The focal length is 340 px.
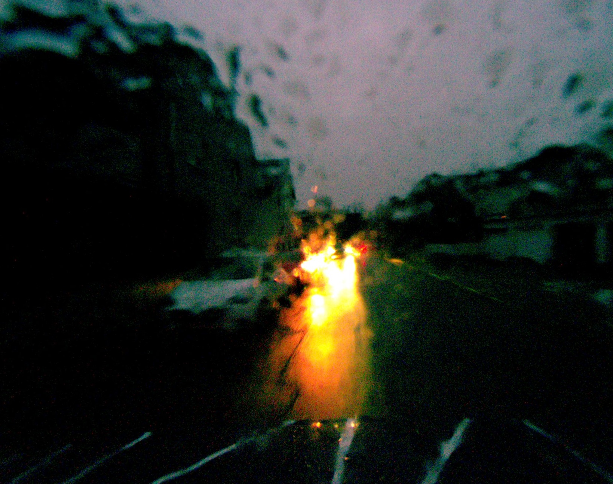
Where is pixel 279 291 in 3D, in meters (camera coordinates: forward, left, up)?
(7.87, 0.59, -1.13)

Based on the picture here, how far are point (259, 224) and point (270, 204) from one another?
171cm

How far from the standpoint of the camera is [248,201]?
20.2 m

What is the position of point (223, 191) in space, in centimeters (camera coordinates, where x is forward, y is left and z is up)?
(1661, 381, 235)

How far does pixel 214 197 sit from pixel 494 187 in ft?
87.5

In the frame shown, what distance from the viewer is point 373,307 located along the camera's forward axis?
8993 millimetres

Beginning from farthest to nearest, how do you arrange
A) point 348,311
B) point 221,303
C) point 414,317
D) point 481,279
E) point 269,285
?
1. point 481,279
2. point 348,311
3. point 414,317
4. point 269,285
5. point 221,303

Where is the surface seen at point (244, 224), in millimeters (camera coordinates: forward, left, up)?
(19451, 3356, 974)

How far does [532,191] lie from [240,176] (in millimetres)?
23401

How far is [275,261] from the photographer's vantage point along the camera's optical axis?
8680 millimetres

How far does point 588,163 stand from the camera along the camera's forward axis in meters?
24.6

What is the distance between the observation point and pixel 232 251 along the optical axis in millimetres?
17465

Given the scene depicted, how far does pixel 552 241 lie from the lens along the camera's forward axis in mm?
15590

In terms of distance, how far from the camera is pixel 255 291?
21.1ft

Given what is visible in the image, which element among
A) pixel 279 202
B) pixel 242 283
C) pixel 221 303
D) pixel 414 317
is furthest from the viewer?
pixel 279 202

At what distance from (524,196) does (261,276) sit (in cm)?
2843

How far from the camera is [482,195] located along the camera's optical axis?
3261 centimetres

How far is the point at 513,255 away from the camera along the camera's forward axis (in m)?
18.6

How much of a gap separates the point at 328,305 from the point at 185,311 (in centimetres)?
437

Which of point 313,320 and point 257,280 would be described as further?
point 313,320

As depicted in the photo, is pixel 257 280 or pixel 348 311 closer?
pixel 257 280

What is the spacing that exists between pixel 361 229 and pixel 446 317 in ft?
176

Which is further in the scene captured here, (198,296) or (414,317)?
(414,317)
